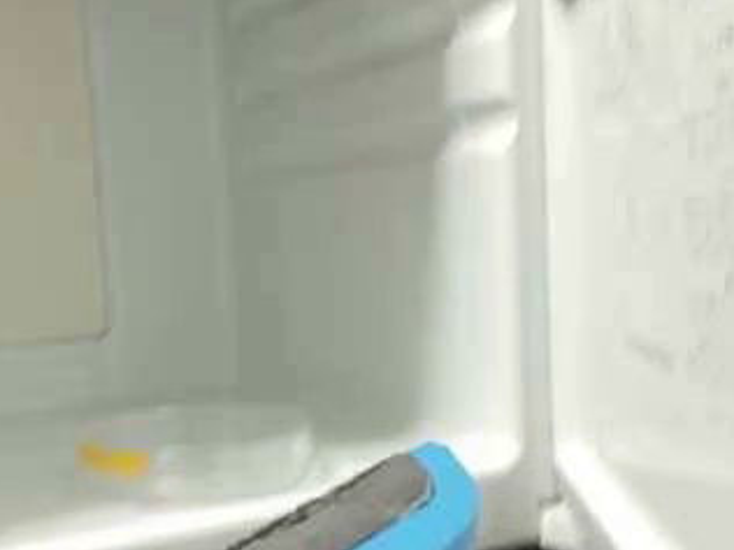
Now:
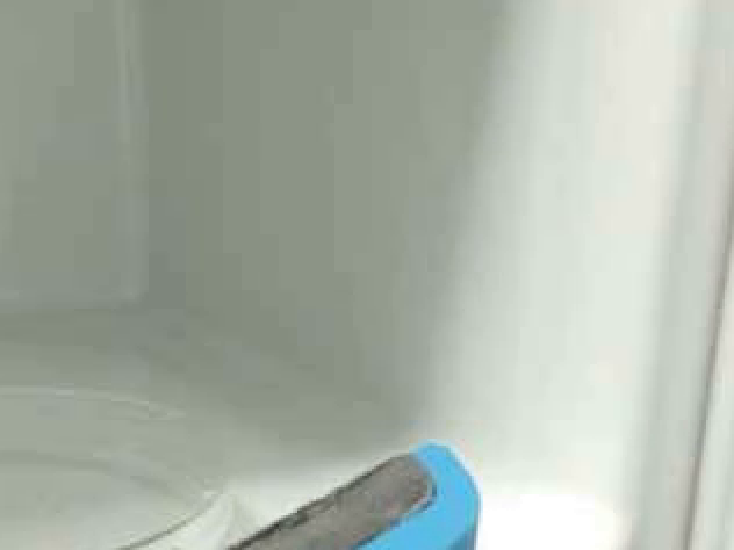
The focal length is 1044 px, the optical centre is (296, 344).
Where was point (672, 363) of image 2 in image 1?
[526, 358]
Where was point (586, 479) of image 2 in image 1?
[495, 424]
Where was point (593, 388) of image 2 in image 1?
[493, 377]
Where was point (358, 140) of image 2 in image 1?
[369, 265]
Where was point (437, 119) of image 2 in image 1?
[409, 250]
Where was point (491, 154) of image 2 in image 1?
[436, 265]
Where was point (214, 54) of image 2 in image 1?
[281, 223]
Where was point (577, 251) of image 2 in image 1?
[479, 309]
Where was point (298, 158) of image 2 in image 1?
[336, 280]
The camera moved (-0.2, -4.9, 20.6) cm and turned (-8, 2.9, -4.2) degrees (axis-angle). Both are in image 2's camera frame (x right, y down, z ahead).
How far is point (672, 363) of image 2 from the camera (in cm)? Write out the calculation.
Same point in image 1: (526, 358)
Lens distortion: small
With the camera's turn undone = (526, 358) rotated by (8, -2.9, 4.2) degrees = (476, 227)
Shift in x = 476 - 672 = -196 px
Pixels from centre = 476 - 296 = 180 px
Depth = (focal length * move right - pixels from centre * move ahead) / shift = (1044 * (-0.2) - 180 * 20.6) / (-196) = (-208.8 - 3708) / (-196) = -3916.8 / (-196) = 20.0 cm
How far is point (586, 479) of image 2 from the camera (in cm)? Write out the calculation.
Same point in image 1: (495, 424)
Lens distortion: small
With the camera's turn undone = (495, 424) rotated by (8, -2.9, 4.2) degrees = (439, 290)
Shift in y = 290 - 479 = -189 px
Pixels from centre = 290 - 344 = -54 px
Depth = (focal length * move down - pixels from centre * move ahead) / shift = (1044 * (-4.9) - (-54) * 20.6) / (-189) = (-5115.6 - (-1112.4)) / (-189) = -4003.2 / (-189) = 21.2 cm
